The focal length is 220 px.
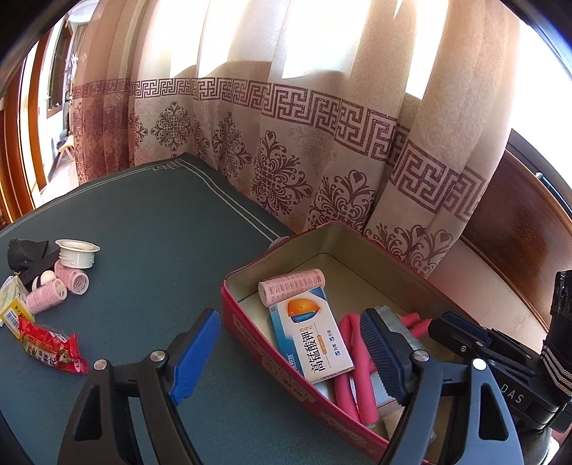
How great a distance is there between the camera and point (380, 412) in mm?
142

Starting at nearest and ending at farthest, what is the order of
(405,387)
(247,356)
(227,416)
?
(405,387)
(227,416)
(247,356)

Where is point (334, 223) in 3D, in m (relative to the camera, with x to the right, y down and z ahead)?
(0.057, -0.035, 0.273)

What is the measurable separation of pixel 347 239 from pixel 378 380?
0.176 metres

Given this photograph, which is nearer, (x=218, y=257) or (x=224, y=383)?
(x=224, y=383)

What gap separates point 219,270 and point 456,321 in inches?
10.25

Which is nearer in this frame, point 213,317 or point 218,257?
point 213,317

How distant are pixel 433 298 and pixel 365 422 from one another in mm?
163

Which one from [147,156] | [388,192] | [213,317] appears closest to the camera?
[213,317]

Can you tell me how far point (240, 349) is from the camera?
7.27 inches

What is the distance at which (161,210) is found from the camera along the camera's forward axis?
12.20 inches

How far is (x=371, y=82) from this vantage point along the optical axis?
15.0cm

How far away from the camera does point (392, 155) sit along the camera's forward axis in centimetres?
20.0

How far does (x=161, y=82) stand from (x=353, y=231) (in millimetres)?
564

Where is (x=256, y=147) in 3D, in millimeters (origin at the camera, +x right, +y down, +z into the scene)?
(-56, -176, 340)

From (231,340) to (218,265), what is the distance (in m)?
0.099

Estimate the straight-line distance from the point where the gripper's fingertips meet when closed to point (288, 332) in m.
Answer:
0.064

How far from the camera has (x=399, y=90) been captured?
0.144 m

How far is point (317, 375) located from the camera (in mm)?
150

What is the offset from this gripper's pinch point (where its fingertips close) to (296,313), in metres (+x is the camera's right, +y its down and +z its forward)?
(0.007, 0.022, 0.062)

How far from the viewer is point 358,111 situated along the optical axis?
176 millimetres

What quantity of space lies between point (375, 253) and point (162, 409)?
10.26 inches

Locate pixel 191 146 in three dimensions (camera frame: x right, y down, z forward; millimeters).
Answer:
(-268, -284, 505)

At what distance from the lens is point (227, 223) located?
32.1cm

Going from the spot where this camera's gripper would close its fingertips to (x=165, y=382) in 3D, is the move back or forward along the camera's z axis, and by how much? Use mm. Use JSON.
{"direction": "back", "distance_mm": 71}

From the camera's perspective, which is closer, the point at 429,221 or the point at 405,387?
the point at 405,387

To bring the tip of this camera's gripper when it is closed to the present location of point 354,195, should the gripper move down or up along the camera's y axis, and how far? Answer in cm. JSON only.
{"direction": "up", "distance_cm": 9.8}
